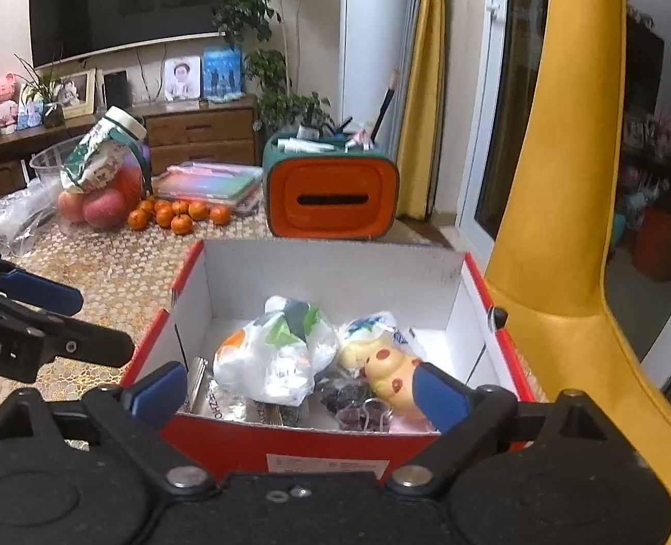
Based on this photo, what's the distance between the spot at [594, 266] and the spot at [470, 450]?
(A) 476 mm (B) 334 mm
(A)
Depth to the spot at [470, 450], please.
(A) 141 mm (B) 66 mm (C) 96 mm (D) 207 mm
(B)
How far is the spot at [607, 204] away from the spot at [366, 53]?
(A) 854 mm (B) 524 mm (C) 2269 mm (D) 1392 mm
(D)
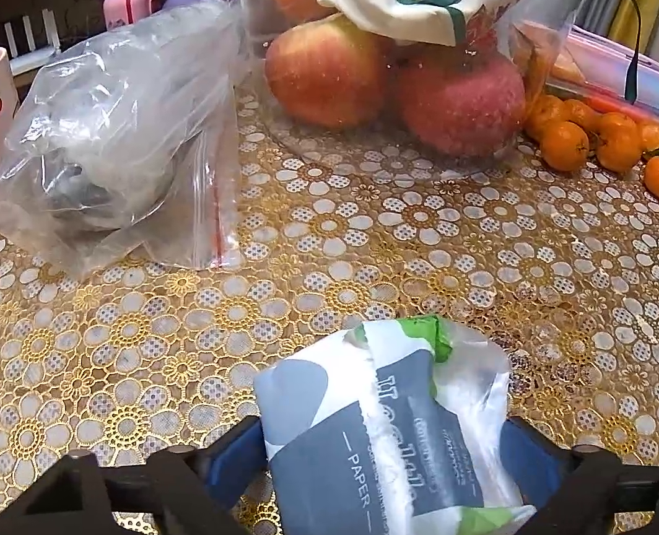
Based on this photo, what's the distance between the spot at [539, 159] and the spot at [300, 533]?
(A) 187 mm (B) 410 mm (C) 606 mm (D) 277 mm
(D)
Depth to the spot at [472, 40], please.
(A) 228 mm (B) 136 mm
(A)
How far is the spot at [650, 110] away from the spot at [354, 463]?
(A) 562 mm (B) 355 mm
(B)
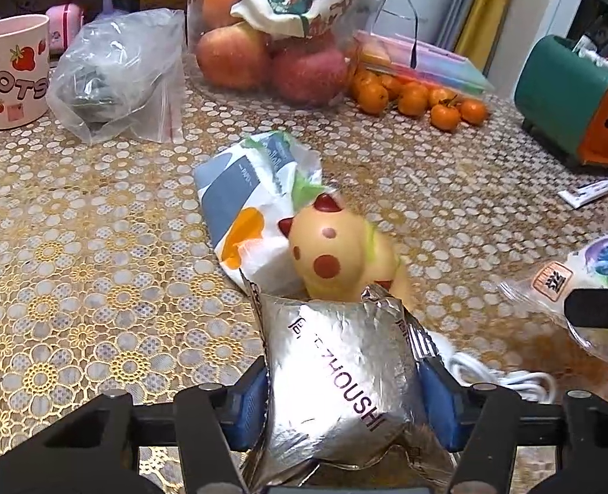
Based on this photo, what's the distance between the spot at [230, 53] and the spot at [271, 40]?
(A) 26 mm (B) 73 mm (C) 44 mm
(C)
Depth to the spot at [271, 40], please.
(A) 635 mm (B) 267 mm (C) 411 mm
(C)
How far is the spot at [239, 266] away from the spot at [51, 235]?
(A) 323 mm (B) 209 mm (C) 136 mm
(C)
